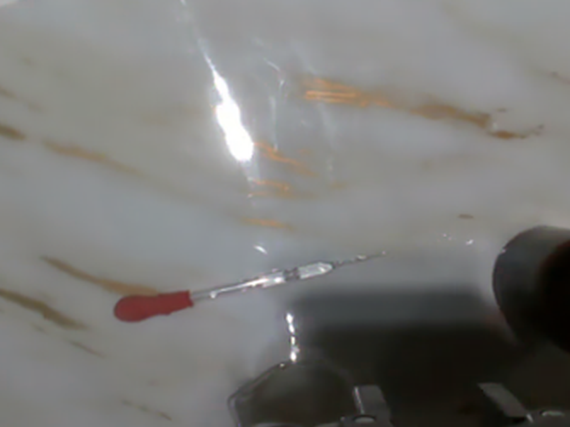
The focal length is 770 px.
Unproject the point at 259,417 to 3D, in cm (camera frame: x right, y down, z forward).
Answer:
(-1.3, 10.7, 40.2)

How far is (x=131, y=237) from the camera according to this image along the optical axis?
400 millimetres

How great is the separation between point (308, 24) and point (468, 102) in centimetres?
9.3

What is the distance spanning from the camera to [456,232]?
40.3cm

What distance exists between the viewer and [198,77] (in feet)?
1.310

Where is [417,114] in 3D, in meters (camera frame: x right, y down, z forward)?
(0.069, -0.051, 0.402)

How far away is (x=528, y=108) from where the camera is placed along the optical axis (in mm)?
402

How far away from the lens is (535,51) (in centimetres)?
40.2

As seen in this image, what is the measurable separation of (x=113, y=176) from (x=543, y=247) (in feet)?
0.709

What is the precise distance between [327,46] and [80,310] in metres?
0.187

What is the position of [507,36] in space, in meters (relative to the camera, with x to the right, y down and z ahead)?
(0.116, -0.092, 0.401)

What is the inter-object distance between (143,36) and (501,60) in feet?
0.607

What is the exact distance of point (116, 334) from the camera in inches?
15.79

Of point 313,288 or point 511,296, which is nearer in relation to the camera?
point 511,296

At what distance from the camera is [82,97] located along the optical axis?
39.8 cm

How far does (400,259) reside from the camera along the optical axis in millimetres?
403

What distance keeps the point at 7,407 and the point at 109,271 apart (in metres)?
0.088

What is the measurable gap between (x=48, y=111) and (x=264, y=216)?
0.122m

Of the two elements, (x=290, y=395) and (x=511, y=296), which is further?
(x=290, y=395)

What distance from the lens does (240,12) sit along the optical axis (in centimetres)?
39.9
